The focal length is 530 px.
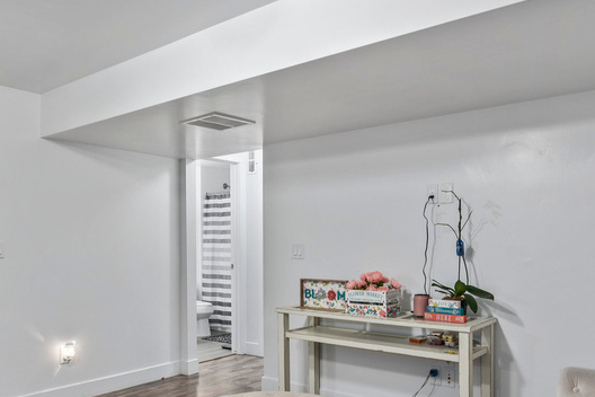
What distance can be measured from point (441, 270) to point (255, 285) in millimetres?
2792

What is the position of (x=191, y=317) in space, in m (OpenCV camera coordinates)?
(-1.00, 1.12, 4.83)

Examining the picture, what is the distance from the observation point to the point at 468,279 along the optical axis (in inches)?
131

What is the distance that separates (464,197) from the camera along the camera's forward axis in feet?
11.2

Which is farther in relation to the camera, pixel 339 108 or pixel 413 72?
pixel 339 108

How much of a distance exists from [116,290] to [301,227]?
168 cm

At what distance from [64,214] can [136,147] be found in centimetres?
81

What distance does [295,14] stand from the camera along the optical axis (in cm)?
248

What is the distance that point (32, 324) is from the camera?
3.81m

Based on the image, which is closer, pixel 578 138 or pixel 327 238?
pixel 578 138

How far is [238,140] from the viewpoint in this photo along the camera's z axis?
419 centimetres

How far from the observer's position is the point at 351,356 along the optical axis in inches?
150

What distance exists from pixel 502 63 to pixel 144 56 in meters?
1.99

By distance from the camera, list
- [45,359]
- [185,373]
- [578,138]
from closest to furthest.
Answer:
[578,138] < [45,359] < [185,373]

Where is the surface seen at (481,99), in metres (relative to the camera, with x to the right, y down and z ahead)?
(1.05, -0.55, 3.14)

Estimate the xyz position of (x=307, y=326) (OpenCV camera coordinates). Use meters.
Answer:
(0.07, 0.96, 3.91)

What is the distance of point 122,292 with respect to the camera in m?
4.43

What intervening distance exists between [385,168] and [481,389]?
156 centimetres

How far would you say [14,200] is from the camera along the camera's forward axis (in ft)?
12.4

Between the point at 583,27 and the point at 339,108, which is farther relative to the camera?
the point at 339,108

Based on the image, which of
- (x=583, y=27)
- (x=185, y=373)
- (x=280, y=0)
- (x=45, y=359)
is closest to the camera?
(x=583, y=27)

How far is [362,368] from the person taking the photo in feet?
12.4

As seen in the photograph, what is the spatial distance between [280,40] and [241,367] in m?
3.60
